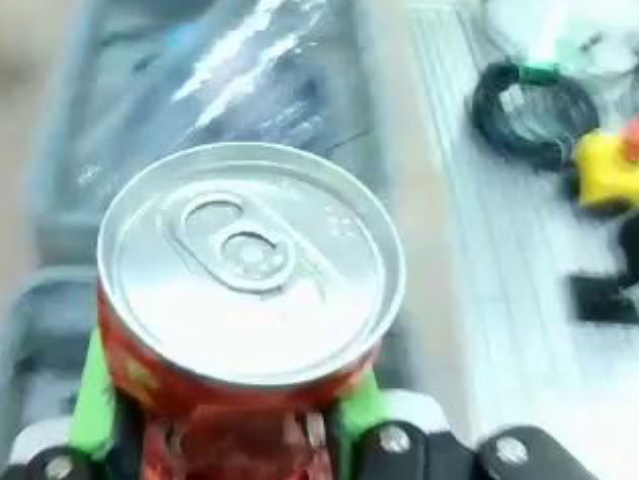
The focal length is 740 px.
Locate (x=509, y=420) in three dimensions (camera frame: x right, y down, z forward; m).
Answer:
(0.164, 0.153, 0.604)

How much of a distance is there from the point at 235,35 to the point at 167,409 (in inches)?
20.45

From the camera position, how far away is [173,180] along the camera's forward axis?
118mm

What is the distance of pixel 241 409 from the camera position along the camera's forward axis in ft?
0.35

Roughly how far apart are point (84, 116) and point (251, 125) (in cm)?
13.1

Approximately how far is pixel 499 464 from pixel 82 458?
2.32 inches

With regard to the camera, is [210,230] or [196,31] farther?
[196,31]

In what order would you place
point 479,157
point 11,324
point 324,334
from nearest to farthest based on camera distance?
point 324,334
point 11,324
point 479,157

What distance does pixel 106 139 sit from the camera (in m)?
0.54

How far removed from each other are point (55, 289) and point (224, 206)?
0.973 feet

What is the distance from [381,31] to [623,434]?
17.07 inches

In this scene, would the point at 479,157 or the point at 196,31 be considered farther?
the point at 479,157

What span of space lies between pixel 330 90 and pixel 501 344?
0.27m

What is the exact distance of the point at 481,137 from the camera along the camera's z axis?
819mm

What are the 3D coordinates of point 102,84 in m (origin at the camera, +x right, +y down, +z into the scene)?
(-0.176, -0.127, 0.574)

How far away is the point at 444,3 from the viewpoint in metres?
0.99

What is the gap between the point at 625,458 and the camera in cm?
58.4

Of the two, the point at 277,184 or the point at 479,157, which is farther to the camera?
the point at 479,157

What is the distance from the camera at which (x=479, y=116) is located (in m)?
0.82

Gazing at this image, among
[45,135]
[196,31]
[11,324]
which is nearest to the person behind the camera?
[11,324]

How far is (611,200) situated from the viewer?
0.75 meters

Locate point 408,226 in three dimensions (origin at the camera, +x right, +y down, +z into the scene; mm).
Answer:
(65, -9, 537)

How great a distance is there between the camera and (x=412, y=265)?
1.693 feet
